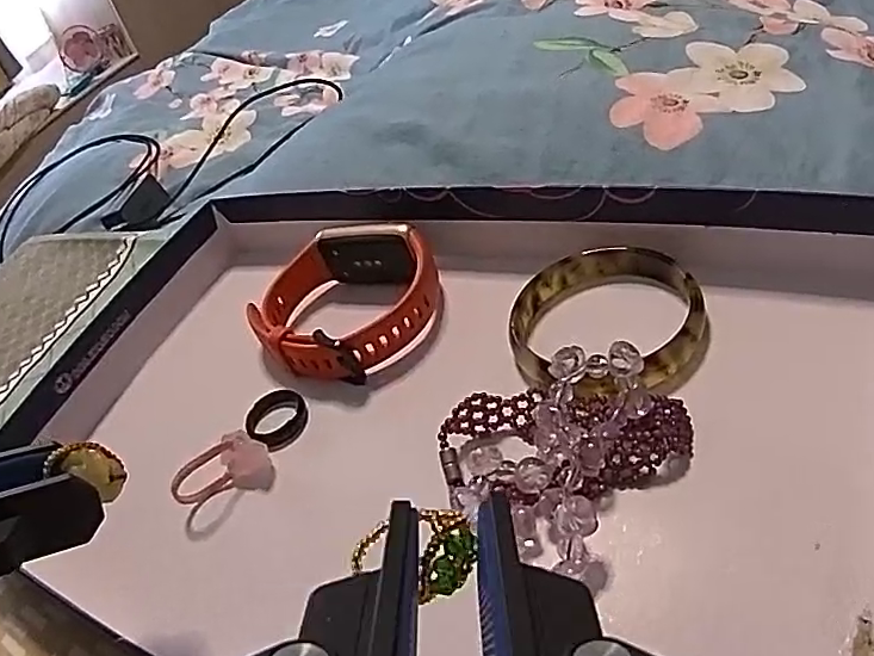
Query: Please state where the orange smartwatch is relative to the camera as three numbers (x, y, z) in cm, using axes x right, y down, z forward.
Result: -2.3, -3.3, 26.9
